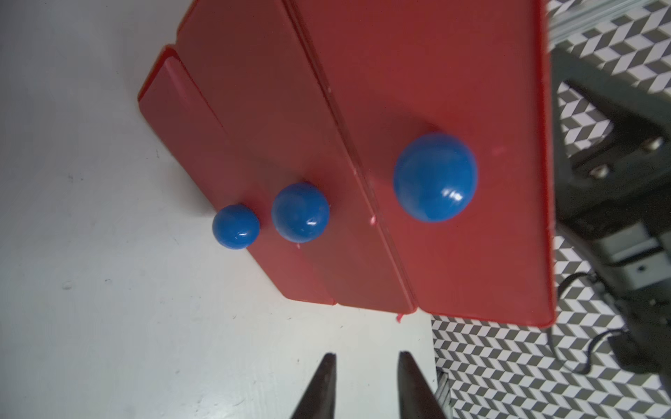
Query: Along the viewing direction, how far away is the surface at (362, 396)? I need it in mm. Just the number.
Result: 348
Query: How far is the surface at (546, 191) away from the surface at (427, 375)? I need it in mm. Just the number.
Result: 621
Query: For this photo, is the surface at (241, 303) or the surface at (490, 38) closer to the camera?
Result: surface at (490, 38)
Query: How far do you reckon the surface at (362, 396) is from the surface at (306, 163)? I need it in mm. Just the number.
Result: 357
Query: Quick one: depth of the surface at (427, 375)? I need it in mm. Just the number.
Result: 573
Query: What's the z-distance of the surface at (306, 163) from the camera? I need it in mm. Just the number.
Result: 122
